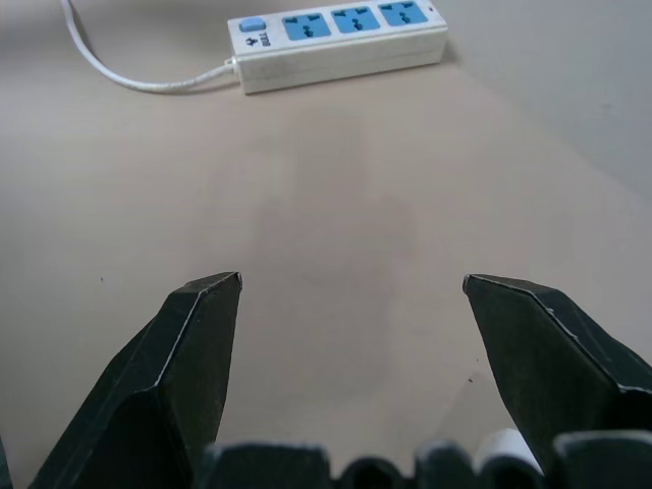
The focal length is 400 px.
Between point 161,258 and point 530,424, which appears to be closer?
point 530,424

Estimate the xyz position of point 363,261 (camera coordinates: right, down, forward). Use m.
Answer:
(0.025, 0.010, 0.239)

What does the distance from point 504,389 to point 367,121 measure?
0.820ft

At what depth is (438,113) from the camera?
1.016ft

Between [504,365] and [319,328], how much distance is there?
0.437 ft

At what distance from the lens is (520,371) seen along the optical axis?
0.262 feet

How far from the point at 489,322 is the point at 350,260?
148 millimetres

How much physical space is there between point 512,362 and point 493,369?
0.036 feet

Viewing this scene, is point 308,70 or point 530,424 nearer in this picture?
point 530,424

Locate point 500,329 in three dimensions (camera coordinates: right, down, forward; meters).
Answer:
(0.040, 0.019, 0.088)

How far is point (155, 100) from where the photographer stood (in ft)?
1.02

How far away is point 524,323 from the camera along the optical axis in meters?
0.08

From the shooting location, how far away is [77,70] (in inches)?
12.92

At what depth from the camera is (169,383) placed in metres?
0.06

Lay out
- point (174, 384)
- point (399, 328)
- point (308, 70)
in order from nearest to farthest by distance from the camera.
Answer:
point (174, 384), point (399, 328), point (308, 70)

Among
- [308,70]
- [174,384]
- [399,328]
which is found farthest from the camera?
[308,70]

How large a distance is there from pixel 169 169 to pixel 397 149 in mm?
161

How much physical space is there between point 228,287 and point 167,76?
0.29 meters

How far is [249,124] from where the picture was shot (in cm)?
30.1

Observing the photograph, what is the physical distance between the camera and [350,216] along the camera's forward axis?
0.26 m

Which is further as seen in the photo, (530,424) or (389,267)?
(389,267)

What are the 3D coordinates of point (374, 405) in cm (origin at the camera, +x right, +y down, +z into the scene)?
(2.5, 7.5, 18.5)

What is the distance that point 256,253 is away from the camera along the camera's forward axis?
241mm
